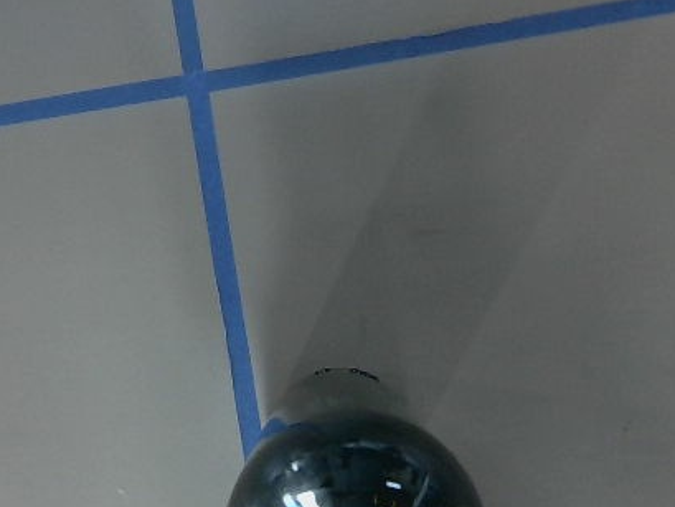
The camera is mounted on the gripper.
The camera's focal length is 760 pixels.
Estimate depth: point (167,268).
353 millimetres
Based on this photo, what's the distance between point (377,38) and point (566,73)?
89 millimetres
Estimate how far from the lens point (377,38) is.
360 millimetres
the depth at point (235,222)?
355 millimetres
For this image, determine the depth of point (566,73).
362 millimetres
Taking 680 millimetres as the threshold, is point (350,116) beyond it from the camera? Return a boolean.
false
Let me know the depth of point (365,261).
356 millimetres
